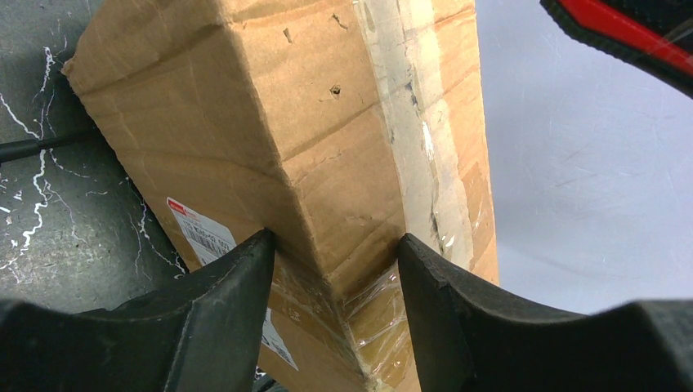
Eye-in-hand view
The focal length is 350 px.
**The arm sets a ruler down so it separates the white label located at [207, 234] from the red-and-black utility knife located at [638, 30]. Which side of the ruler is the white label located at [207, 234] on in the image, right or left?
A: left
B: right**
A

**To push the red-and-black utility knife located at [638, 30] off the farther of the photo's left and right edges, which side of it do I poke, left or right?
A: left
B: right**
B

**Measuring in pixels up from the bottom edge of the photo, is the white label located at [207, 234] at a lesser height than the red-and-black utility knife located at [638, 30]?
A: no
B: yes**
B

